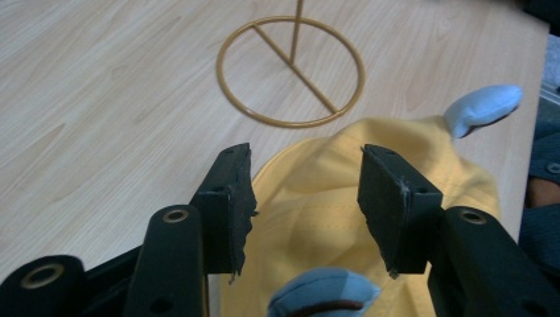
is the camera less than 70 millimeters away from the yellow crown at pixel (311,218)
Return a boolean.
false
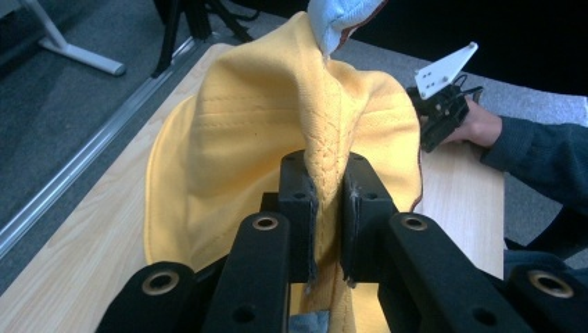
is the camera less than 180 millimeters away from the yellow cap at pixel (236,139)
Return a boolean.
true
